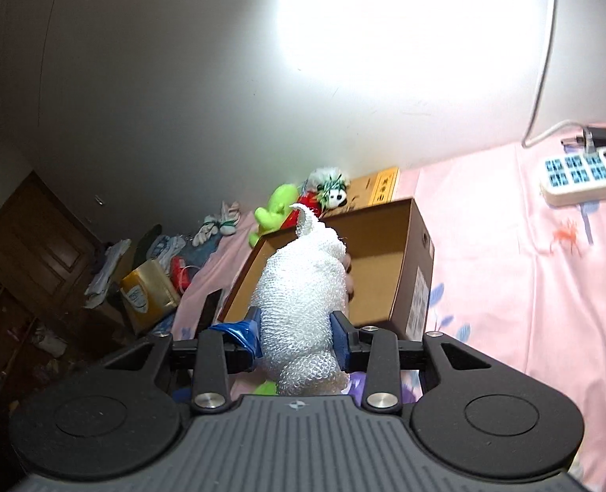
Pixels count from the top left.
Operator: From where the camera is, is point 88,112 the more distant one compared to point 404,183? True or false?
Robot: true
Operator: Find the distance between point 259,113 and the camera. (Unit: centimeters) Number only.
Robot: 67.4
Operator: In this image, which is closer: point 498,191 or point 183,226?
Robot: point 498,191
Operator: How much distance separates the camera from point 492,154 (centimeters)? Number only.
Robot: 49.0
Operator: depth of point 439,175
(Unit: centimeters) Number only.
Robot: 55.8
